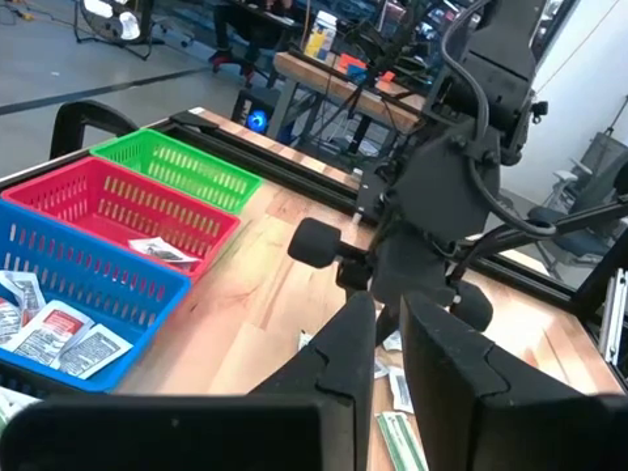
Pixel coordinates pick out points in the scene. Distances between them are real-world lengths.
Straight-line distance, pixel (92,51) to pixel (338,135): 80 inches.
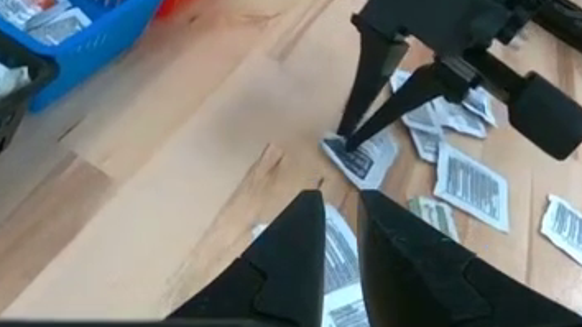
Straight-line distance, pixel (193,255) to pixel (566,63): 19 inches.
